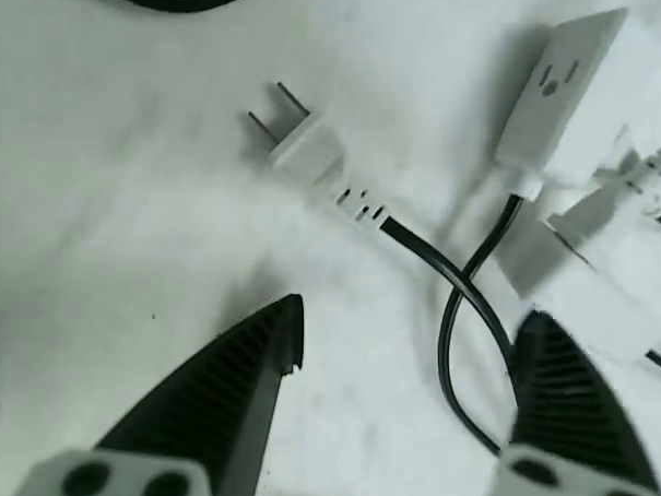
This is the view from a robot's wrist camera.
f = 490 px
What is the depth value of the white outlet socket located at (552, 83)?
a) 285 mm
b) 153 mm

b)

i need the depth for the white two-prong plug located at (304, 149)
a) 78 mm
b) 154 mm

b)

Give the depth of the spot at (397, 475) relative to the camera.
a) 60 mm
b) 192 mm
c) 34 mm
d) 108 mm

b)

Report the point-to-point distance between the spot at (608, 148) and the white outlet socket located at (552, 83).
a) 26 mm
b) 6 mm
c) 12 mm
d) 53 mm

a)

